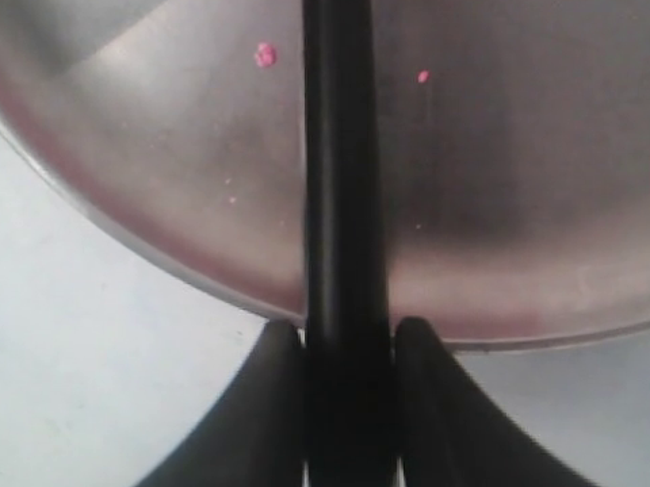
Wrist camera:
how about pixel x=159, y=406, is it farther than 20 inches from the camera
No

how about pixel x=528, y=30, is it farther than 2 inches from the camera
Yes

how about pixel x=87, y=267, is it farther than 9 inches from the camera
No

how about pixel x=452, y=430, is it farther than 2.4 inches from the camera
Yes

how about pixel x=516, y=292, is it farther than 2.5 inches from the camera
Yes

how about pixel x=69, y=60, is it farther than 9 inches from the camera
No

